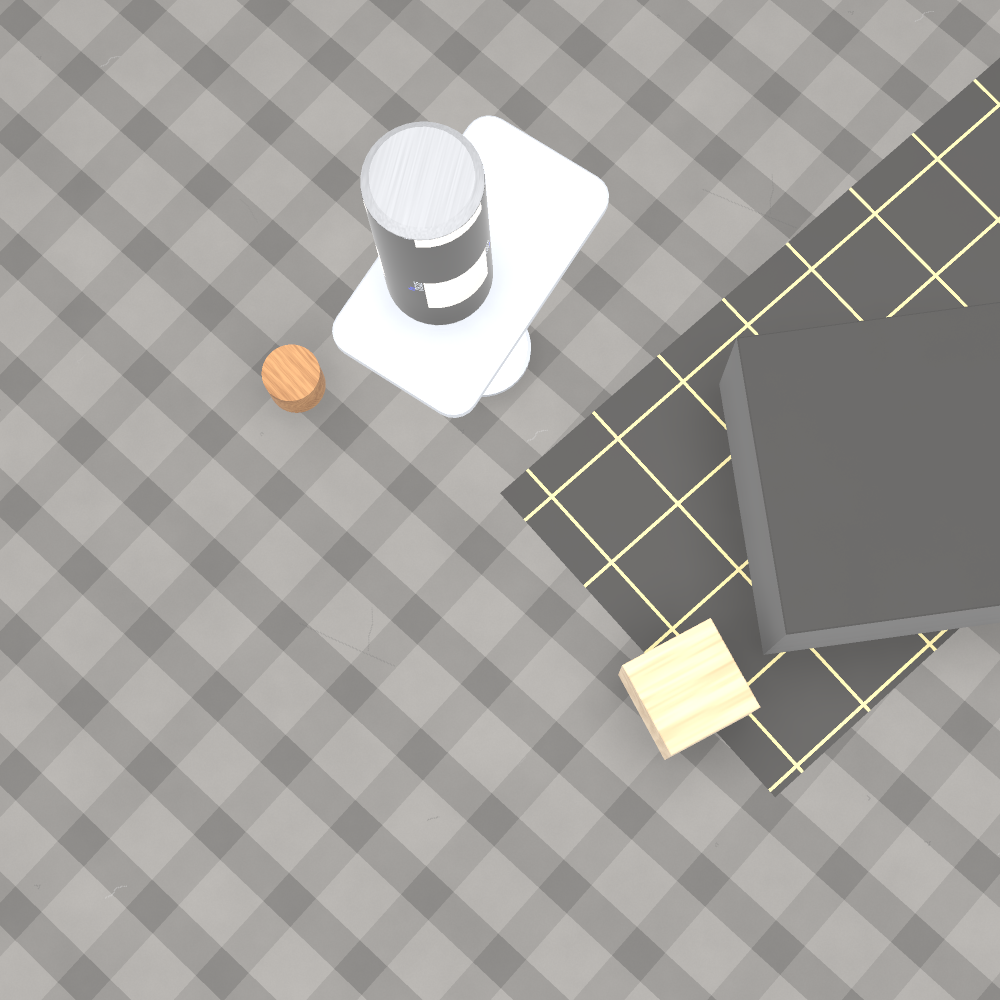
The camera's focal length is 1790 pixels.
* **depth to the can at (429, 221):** 75.4 cm
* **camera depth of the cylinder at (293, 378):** 101.8 cm
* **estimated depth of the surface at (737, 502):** 102.6 cm
